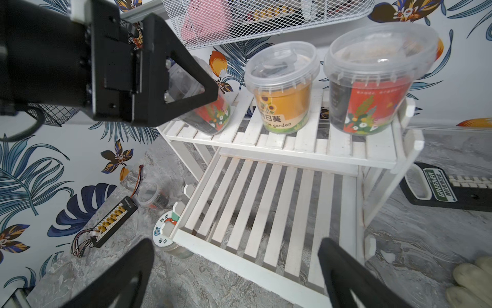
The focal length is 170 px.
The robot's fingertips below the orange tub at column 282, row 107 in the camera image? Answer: yes
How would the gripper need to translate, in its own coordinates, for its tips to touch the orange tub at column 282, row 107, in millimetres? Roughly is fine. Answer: right: 41; up: 49; forward: 103
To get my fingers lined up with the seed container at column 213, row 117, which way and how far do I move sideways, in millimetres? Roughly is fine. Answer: left: 32
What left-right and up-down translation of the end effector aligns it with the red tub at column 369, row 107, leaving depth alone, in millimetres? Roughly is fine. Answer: right: 105; up: 55
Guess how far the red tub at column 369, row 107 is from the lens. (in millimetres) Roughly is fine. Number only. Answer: 139
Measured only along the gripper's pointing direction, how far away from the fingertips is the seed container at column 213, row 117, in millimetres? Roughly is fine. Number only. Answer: 142
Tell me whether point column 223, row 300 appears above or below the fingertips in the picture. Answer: below
